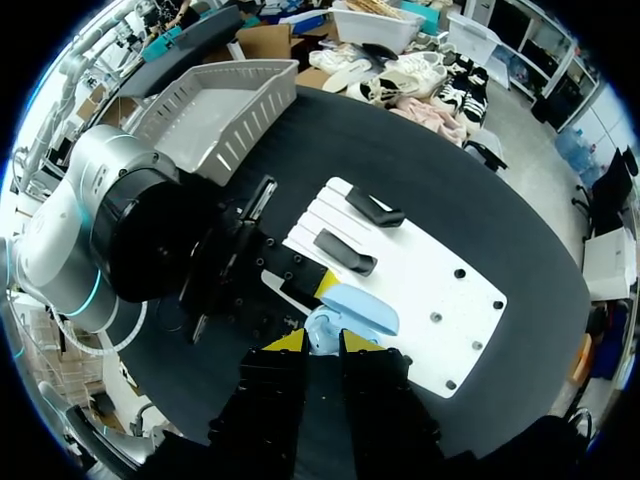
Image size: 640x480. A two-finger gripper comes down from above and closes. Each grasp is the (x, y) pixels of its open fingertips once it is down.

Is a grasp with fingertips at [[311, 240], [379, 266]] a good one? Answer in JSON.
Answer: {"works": true}

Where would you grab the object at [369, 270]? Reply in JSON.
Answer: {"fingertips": [[308, 245], [379, 268]]}

